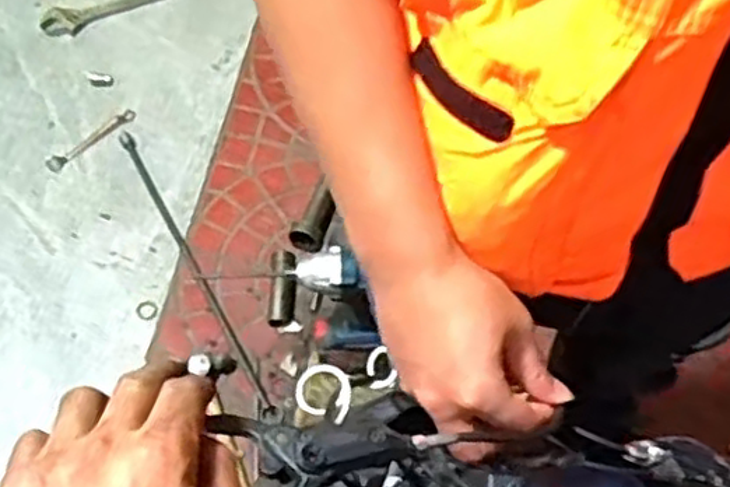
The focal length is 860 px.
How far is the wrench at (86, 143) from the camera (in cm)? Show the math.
Edge pixels: (48, 169), (132, 110)
True size across the view ≈ 18.4 cm
Size in pixels = sqrt((132 - 48)^2 + (169 - 110)^2) = 103 px
Distance from the camera = focal length * true size / size in pixels = 860 * 18.4 / 103 = 153.6 cm
